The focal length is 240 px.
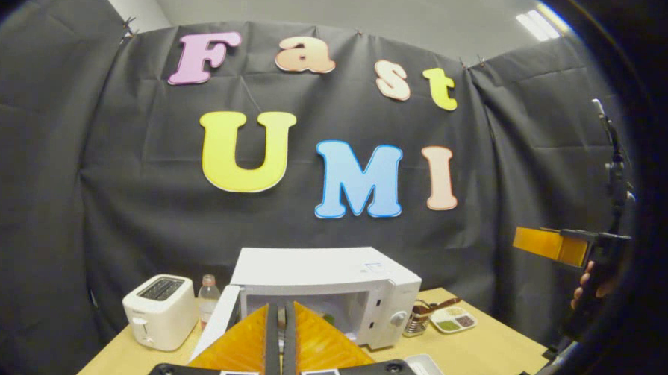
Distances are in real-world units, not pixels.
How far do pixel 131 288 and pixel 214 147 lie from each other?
713mm

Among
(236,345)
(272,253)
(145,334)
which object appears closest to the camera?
(236,345)

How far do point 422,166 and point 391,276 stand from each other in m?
0.651

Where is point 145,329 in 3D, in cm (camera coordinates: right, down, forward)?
(-39.3, 36.4, 31.3)

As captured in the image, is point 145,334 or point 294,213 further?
point 294,213

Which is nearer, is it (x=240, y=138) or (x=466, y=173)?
(x=240, y=138)

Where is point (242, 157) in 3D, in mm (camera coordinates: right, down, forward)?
(-321, -125, 802)

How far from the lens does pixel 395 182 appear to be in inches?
38.05

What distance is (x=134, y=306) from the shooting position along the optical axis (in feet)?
1.055

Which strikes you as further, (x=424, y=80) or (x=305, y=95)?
(x=424, y=80)

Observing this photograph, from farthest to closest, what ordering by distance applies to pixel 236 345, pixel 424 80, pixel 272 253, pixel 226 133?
pixel 424 80 > pixel 226 133 > pixel 272 253 > pixel 236 345

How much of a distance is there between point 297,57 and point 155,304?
1119 mm

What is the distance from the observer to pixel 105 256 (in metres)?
0.543

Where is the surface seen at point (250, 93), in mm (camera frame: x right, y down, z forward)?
(-305, -424, 825)

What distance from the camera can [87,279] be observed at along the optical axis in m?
0.491

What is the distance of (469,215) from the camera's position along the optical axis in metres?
1.033

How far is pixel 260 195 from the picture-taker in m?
0.800

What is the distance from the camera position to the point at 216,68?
0.784 meters

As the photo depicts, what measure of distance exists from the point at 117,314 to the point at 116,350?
48.0cm

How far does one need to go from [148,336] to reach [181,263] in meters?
0.388

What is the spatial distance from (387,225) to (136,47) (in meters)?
1.474

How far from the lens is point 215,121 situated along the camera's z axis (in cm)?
76.0

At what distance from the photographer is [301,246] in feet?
2.771
